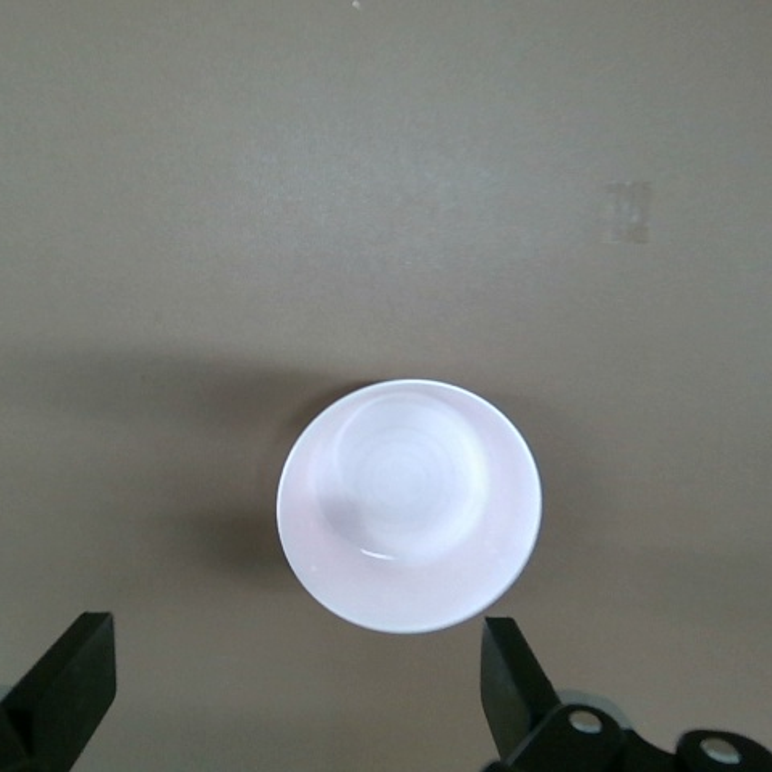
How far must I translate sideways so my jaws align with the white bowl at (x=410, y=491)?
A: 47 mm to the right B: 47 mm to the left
A
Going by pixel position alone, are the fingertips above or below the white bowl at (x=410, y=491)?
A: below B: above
A
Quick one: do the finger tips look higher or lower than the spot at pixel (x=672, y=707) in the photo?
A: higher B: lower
A
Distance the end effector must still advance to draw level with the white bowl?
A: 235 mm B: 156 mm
B
